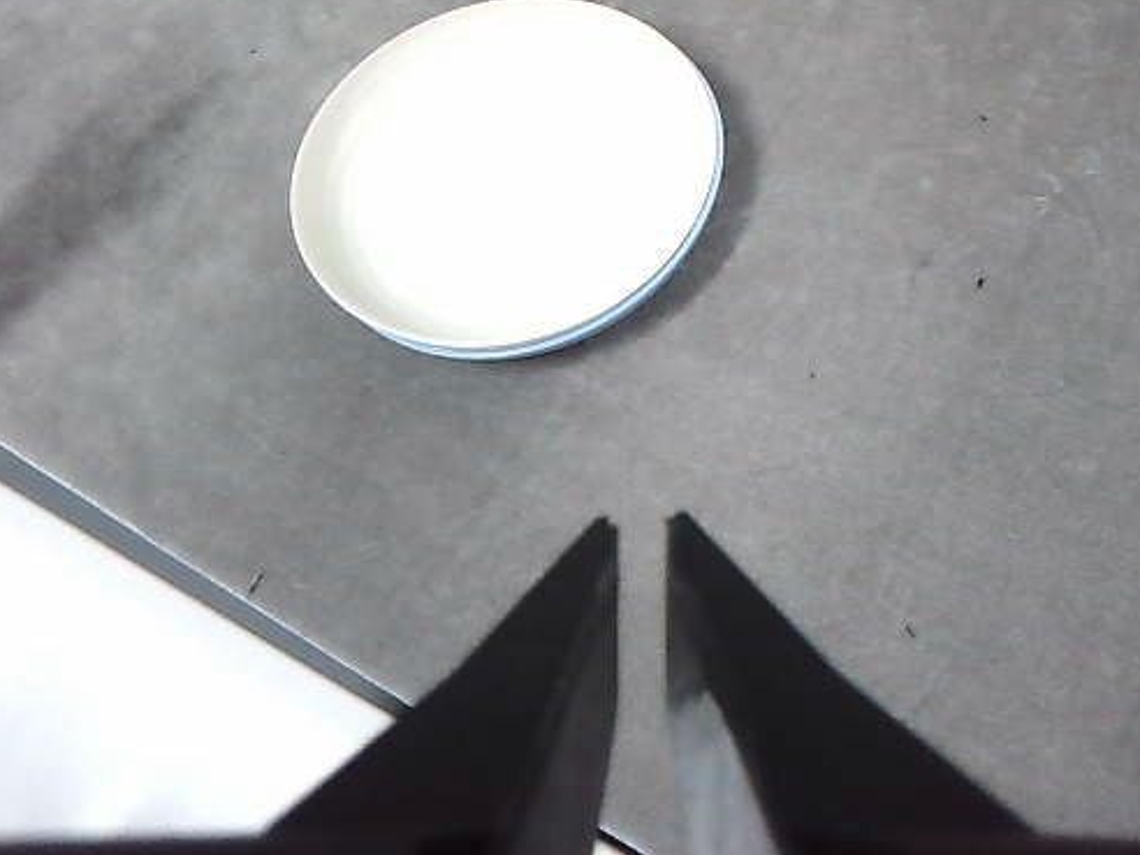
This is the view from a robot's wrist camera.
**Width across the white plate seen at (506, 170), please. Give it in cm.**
19.6cm

